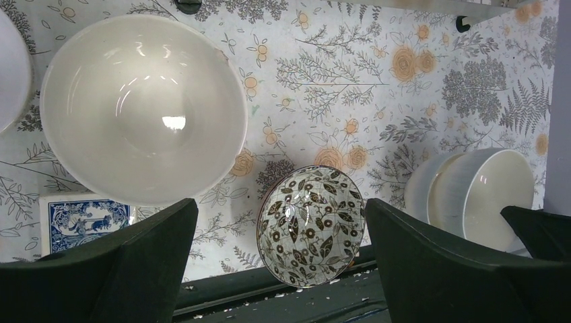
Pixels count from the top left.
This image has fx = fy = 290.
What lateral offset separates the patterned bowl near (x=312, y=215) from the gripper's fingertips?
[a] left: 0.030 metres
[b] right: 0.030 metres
[b] right: 0.030 metres
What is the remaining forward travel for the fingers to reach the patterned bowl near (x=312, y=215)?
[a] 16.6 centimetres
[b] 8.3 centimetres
[b] 8.3 centimetres
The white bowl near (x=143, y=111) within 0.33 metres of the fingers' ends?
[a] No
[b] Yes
[b] Yes
